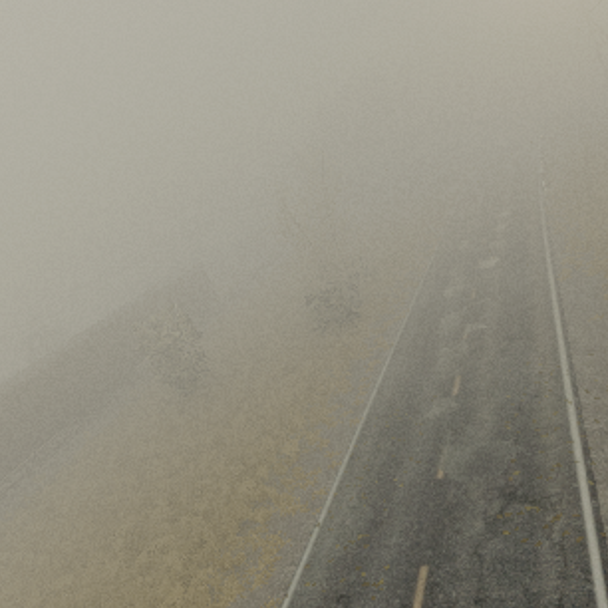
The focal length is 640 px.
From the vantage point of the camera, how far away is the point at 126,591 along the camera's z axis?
2015 centimetres

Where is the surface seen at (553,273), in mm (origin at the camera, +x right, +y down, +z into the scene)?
(11624, -1498, 31583)

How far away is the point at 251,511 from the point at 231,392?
1412 centimetres

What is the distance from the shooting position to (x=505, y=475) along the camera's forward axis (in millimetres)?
17787

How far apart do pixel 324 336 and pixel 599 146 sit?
26951 millimetres

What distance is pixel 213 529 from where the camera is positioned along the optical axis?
21351mm

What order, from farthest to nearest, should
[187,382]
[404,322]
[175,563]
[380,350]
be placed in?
[187,382] → [404,322] → [380,350] → [175,563]

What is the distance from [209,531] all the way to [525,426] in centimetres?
1060

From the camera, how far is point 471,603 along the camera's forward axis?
46.1 ft

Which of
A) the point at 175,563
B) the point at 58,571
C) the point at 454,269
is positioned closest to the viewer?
the point at 175,563

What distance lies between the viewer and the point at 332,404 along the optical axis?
2790 cm

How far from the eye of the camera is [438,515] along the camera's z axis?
17.3 meters

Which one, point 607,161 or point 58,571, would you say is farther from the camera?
point 607,161

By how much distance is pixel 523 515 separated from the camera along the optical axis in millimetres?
16068

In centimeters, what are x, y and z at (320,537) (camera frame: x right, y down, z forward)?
(37, 664, 1860)

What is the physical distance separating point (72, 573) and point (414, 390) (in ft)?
47.3

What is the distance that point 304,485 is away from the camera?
22120mm

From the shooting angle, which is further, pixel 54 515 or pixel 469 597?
pixel 54 515

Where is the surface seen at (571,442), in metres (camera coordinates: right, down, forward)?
(7.07, 3.70, 18.20)

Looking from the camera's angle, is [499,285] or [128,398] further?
[128,398]

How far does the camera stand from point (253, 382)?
3403cm
